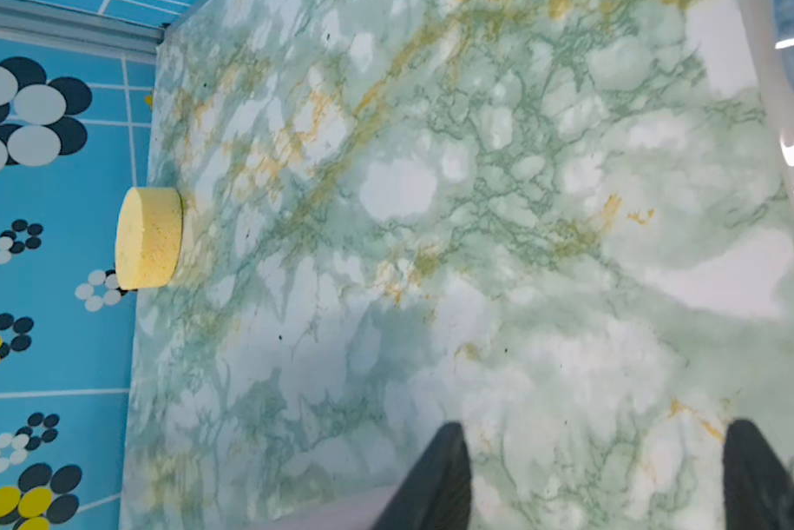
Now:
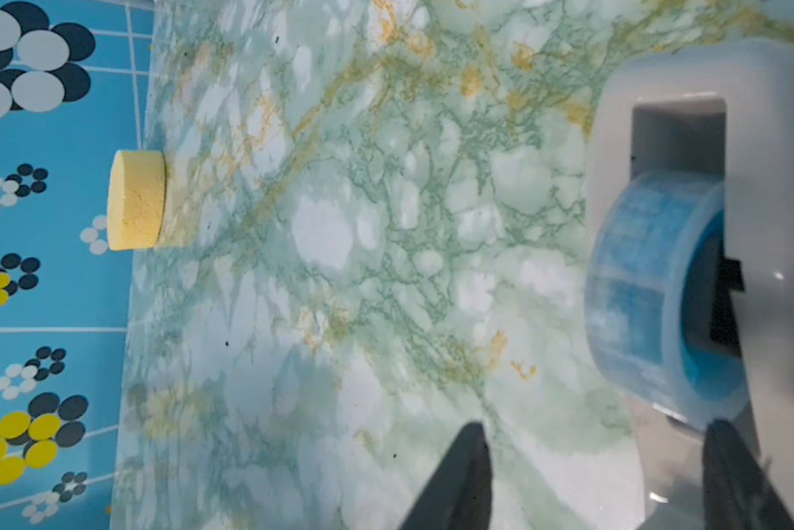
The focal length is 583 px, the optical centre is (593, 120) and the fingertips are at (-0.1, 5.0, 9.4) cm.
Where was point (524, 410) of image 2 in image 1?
[645, 250]
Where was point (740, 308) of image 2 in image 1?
out of view
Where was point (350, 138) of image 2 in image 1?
[426, 94]
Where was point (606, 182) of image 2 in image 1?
out of view
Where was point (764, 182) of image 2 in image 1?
out of view
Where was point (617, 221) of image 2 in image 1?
out of view
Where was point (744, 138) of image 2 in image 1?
out of view
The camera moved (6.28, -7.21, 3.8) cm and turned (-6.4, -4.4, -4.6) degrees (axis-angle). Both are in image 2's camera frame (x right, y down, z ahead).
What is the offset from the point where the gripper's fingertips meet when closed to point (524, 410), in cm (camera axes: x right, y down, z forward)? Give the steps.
Same point in image 1: (645, 250)
Lens distortion: small
With the camera's turn undone = (645, 250) rotated by (6.4, 4.4, 4.6) degrees = (681, 189)
Parallax in y = 189 - 410 = -221 px
Pixels from centre = 189 - 120 = 69 px
Depth = (focal length * move down - pixels from centre * move ahead) / parallax = (583 * (-7.21) - 69 * 3.8) / (-221) = (-4203.43 - 262.2) / (-221) = -4465.63 / (-221) = 20.2 cm
Right of the camera ≈ -2.4 cm
Down from the camera ≈ 9.5 cm
Offset = (right, down, depth) - fingertips = (-2.4, 9.5, 20.2) - (-0.1, 5.0, 9.4) = (-2.3, 4.5, 10.8) cm
Between the fingers? no
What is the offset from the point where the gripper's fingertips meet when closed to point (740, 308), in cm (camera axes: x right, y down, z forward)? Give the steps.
Same point in image 1: out of view, so can't triangulate
Depth by eye ≈ 10.5 cm
Right of the camera ≈ 2.6 cm
Down from the camera ≈ 3.2 cm
Offset = (right, down, depth) - fingertips = (2.6, 3.2, 10.5) - (-0.1, 5.0, 9.4) = (2.7, -1.8, 1.1) cm
Between the fingers? no
